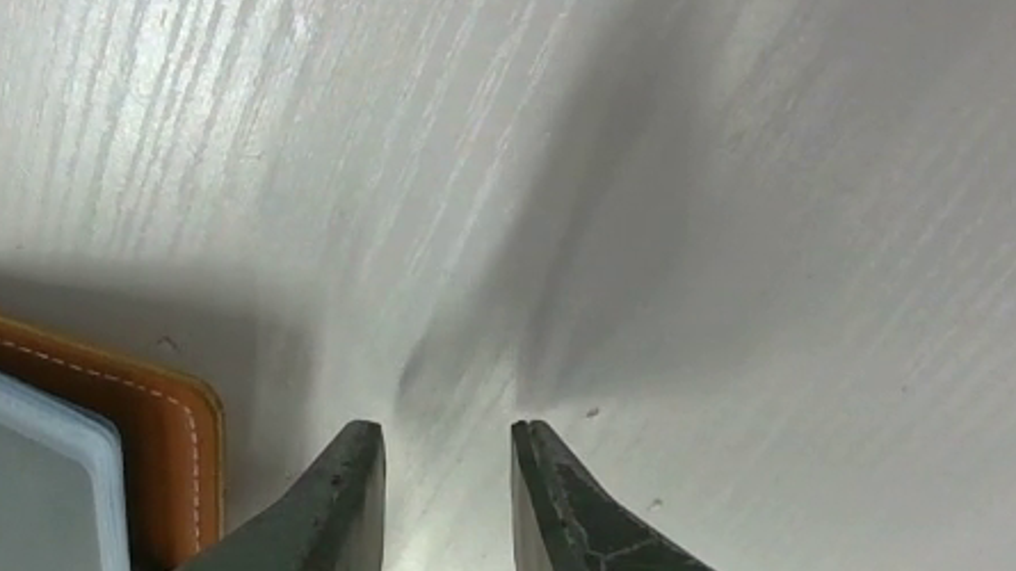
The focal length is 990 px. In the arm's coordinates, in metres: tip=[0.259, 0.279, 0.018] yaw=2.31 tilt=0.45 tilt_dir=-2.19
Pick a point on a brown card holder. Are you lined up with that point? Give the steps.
Brown card holder: at (158, 405)
Spot straight below the gripper: (449, 409)
Error right in the image ≈ -0.044 m
Error up in the image ≈ 0.004 m
Image right, in the arm's axes = (cos(yaw), sin(yaw)) = (cos(2.31), sin(2.31)) = (-0.674, 0.739)
Image up, in the arm's axes = (-sin(yaw), cos(yaw)) = (-0.739, -0.674)
Move = error right × image right + error up × image up = -0.044 × (-0.674, 0.739) + 0.004 × (-0.739, -0.674) = (0.027, -0.035) m
Target = tip + move = (0.259, 0.279) + (0.027, -0.035) = (0.286, 0.244) m
Length of the move = √(0.027² + (-0.035)²) = 0.044 m
Lined up (within 0.02 m)? 0.044 ≥ 0.02, so no
